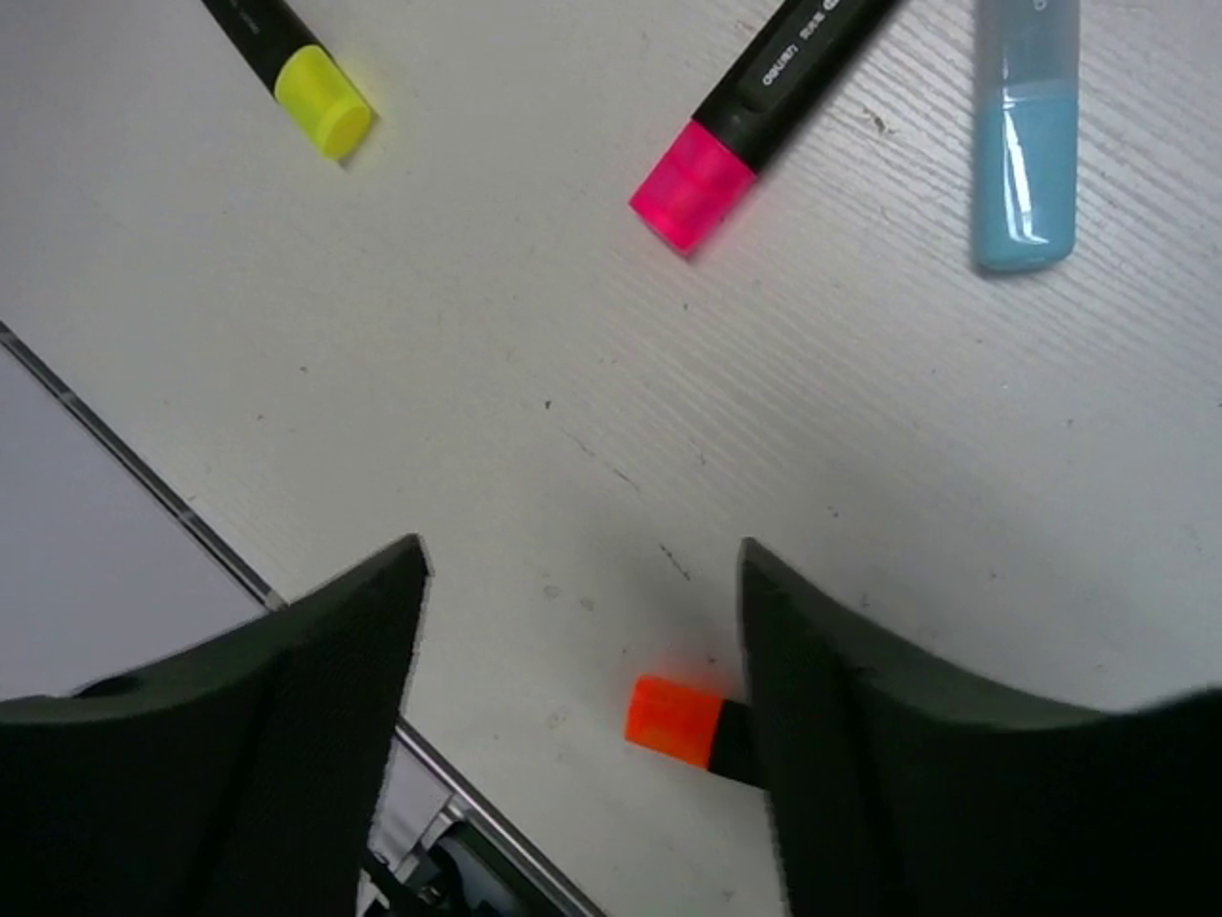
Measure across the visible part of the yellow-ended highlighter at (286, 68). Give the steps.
True size ≈ 2.6 cm
Edges: (267, 84), (319, 42)
Size in the image = √((319 − 267)² + (84 − 42)²) = 67 px
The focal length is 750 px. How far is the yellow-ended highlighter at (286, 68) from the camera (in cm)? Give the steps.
Distance = focal length × true size / size in the image = 750 × 2.6 / 67 = 29.1 cm
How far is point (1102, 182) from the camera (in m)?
0.199
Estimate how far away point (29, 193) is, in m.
0.365
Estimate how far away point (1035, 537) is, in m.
0.221
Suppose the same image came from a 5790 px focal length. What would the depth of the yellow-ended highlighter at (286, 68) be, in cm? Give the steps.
Distance = focal length × true size / size in the image = 5790 × 2.6 / 67 = 224.7 cm
